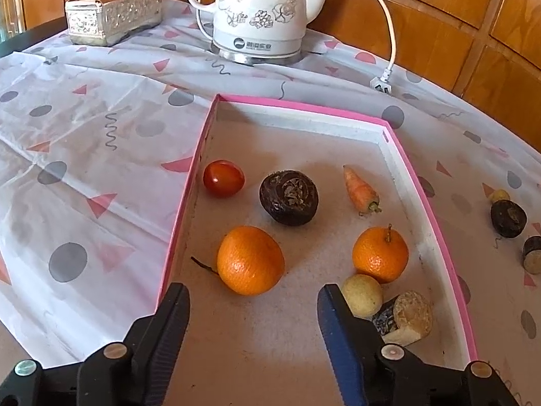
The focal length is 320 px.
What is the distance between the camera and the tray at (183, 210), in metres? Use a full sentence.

The camera sees the tray at (183, 210) at a depth of 0.202 metres.

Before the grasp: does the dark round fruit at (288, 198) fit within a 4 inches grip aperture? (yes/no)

yes

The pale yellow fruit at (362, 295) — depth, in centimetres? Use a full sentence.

From the viewpoint of this photo, the pale yellow fruit at (362, 295) is 17.7 centimetres away.

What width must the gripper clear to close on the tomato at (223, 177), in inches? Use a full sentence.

The tomato at (223, 177) is roughly 1.3 inches across.

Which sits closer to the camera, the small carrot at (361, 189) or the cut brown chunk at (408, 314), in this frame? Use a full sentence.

Weighing the small carrot at (361, 189) against the cut brown chunk at (408, 314) for camera distance, the nearer is the cut brown chunk.

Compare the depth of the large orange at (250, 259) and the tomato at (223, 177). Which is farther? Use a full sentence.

Ranking the large orange at (250, 259) and the tomato at (223, 177) by depth, the farther comes out as the tomato.

